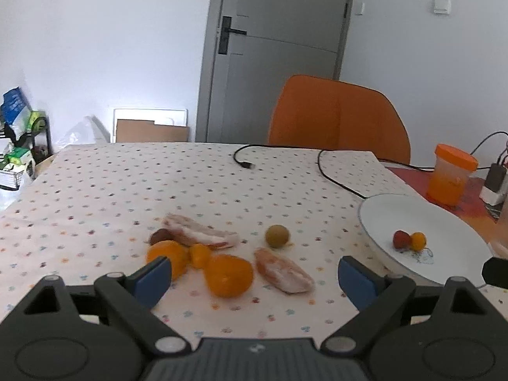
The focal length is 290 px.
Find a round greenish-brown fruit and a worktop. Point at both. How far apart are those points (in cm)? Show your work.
Round greenish-brown fruit: pixel (278, 236), depth ≈ 31.7 cm
Worktop: pixel (103, 196), depth ≈ 36.2 cm
Gap across the image ≈ 23.9 cm
Depth gap = 36.2 − 31.7 = 4.5 cm
Total distance = √(gap across the image² + depth gap²) = √(23.9² + 4.5²) = 24.3 cm
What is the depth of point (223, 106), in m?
1.716
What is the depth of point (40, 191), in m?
0.339
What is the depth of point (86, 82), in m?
1.447
